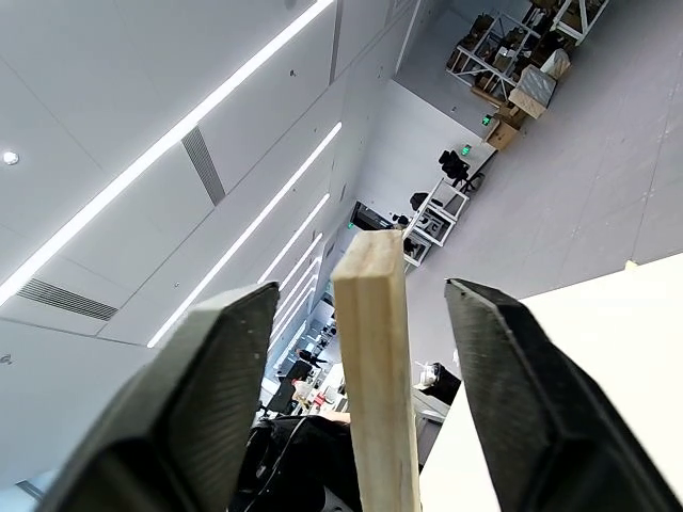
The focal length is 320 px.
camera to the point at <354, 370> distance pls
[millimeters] 91 mm from the camera.
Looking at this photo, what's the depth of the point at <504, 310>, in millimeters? It's roughly 71 mm from the lens.
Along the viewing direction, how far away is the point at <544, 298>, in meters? Estimated at 0.642 m.
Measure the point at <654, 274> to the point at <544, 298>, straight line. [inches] Somewhere around 8.5 in.
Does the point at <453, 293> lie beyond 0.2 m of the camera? no
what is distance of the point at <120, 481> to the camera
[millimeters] 62 mm.
